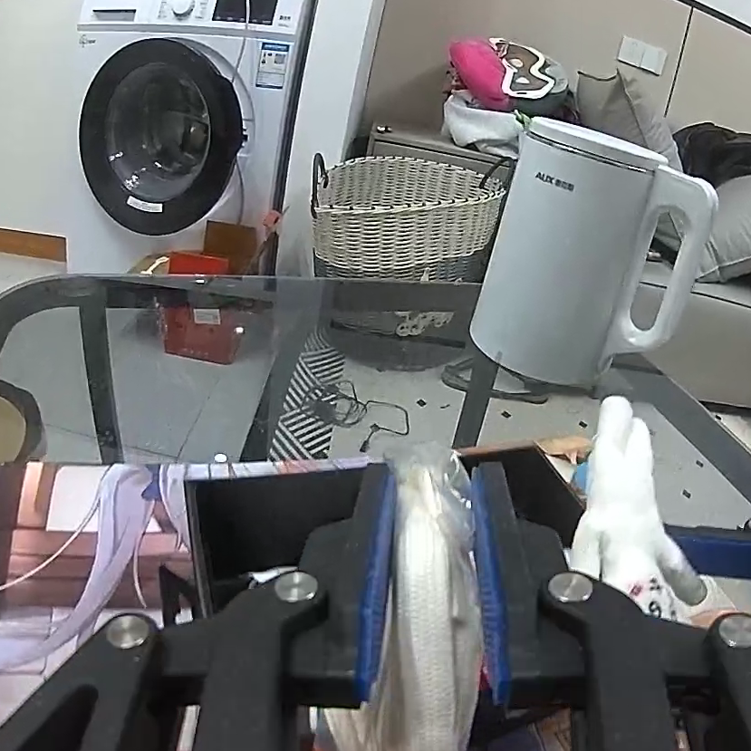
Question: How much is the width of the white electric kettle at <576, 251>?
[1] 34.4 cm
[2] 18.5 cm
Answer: 2

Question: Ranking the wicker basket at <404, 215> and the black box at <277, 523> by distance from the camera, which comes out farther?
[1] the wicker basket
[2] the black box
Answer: 1

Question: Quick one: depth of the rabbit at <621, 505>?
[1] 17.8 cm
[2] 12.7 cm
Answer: 1

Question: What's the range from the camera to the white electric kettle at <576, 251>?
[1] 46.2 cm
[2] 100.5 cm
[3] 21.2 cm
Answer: 1

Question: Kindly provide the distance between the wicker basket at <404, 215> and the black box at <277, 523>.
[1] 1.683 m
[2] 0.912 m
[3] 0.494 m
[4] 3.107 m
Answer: 2

